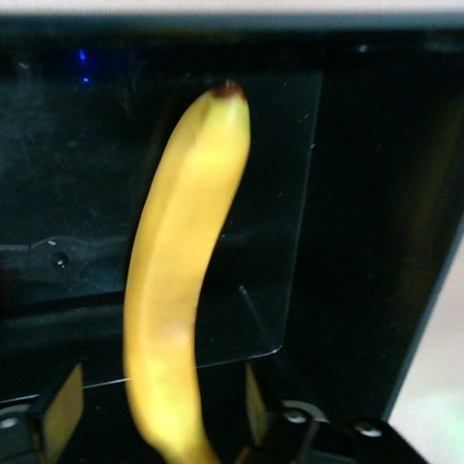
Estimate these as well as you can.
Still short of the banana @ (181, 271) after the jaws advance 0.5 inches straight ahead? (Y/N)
Y
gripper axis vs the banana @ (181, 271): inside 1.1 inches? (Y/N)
N
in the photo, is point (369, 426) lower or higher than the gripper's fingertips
lower
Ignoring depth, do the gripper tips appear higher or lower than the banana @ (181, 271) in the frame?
lower
